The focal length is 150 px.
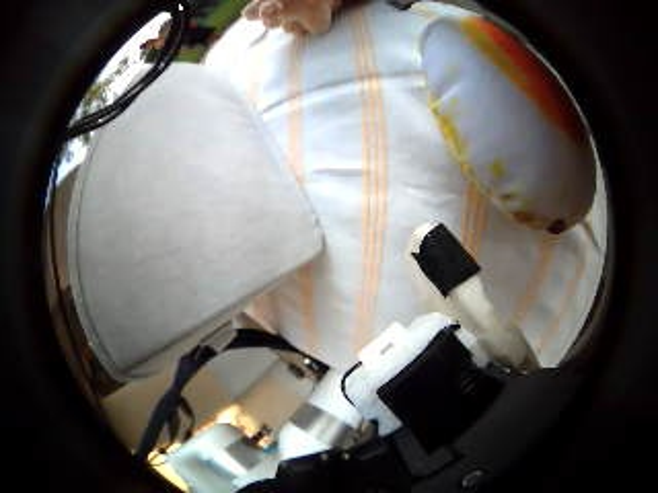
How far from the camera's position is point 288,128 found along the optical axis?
0.113 metres

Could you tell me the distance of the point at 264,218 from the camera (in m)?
0.092

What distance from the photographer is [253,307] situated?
0.265m

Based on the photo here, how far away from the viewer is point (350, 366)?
171 millimetres

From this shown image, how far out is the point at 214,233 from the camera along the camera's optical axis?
0.219ft

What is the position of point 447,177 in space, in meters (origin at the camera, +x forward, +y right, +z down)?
(0.071, 0.068, -0.037)

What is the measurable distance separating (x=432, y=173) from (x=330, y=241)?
8.7 cm

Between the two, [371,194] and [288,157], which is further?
[288,157]

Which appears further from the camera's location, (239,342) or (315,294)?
(239,342)

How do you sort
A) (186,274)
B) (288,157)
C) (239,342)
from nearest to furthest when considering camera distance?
1. (186,274)
2. (288,157)
3. (239,342)

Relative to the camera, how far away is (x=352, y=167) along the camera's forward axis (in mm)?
99

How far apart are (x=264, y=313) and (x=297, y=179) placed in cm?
23.1

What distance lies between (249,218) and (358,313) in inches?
4.66

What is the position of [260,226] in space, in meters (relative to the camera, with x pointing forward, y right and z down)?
(0.088, -0.040, -0.009)

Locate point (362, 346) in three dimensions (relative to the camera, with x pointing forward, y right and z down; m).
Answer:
(0.145, 0.037, 0.110)

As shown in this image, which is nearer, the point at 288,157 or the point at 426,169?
the point at 426,169

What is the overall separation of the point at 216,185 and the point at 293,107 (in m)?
0.094

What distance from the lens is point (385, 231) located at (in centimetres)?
10.1

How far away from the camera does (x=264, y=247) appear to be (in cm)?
8.6

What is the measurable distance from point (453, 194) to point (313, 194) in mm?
97

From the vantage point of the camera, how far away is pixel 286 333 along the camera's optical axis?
8.98 inches

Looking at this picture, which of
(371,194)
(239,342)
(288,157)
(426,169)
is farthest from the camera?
(239,342)

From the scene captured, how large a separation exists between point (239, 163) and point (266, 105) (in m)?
0.087
